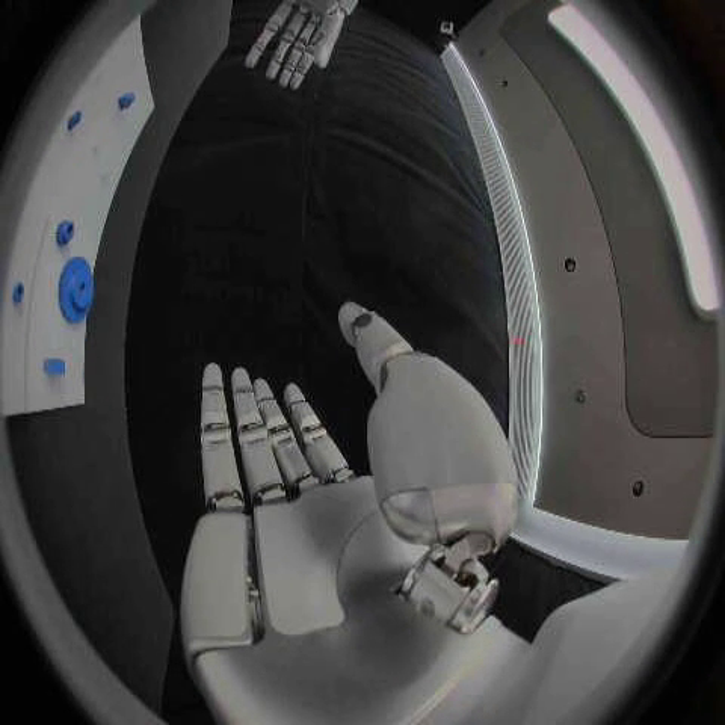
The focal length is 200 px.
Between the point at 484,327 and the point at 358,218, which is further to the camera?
the point at 484,327

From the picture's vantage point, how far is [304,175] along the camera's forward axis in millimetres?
597

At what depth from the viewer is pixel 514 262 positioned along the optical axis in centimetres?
97.8

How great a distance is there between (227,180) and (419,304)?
2.540 feet

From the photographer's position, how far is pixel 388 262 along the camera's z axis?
67.9 cm

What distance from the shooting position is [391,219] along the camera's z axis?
0.703 meters

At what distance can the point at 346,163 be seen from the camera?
65.9 centimetres

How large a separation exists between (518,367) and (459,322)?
50.1 centimetres

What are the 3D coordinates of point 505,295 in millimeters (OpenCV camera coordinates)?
(860, -317, 970)

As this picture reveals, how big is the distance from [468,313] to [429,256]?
0.273 m

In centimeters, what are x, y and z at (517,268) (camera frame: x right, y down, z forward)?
(98.6, -47.0, 96.8)

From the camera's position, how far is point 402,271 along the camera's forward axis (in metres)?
0.696

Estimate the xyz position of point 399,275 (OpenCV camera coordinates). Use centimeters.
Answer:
(15.2, -25.0, 68.9)

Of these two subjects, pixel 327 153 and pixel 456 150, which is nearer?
pixel 327 153

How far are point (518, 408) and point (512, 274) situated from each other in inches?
25.24

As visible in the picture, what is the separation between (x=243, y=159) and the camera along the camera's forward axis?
52.3 cm

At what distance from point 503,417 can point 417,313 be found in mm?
680

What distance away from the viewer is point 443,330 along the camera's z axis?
74.4cm

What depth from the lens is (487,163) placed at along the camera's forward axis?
109.1cm

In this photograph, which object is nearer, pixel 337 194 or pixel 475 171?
pixel 337 194

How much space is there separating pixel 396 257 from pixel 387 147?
1.663ft
